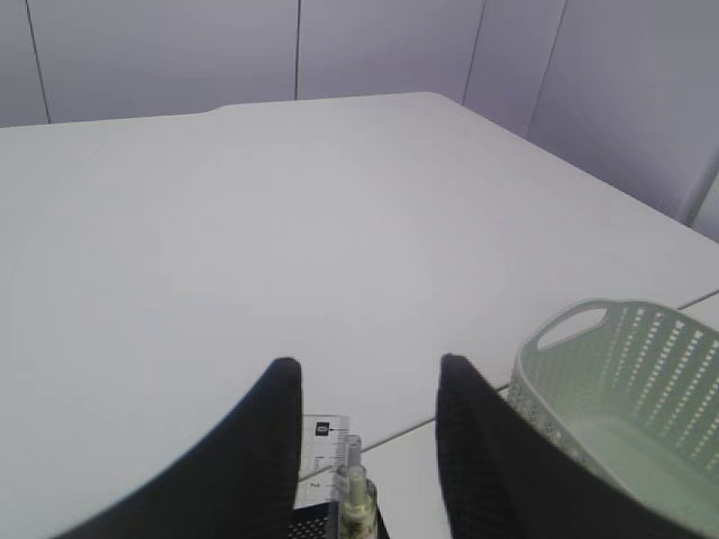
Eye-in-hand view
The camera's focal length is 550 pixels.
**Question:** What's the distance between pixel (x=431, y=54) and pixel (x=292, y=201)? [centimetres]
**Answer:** ~56.2cm

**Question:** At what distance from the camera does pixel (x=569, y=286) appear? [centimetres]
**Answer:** About 52.7cm from the camera.

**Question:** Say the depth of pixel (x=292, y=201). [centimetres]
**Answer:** Somewhere near 59.8cm.

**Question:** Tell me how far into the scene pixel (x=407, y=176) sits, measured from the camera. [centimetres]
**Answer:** Roughly 68.6cm.

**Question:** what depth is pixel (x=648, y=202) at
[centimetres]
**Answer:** 74.6cm from the camera.

